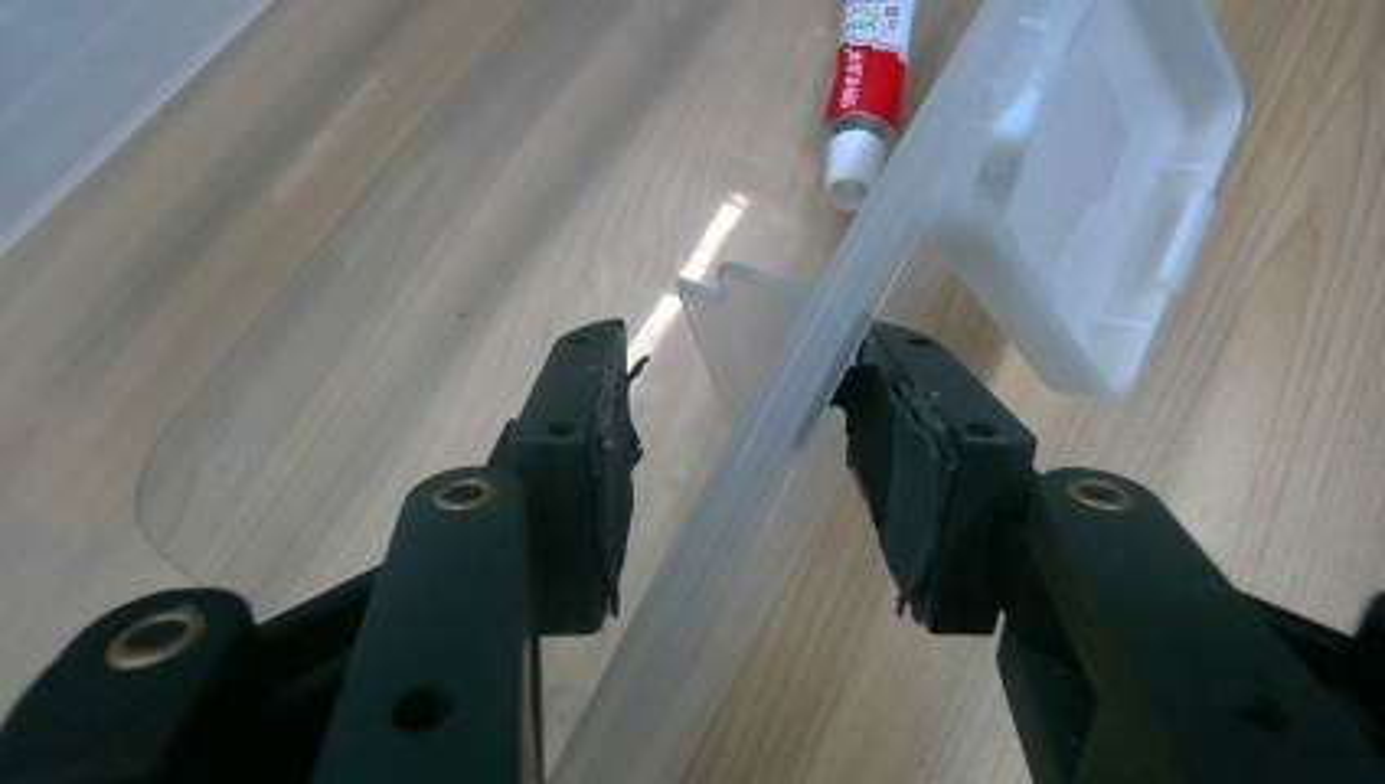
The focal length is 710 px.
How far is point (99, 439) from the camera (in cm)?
20.6
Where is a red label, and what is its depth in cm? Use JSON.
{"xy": [867, 86], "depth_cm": 18.6}
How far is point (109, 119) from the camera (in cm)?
26.1
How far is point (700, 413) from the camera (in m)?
0.180
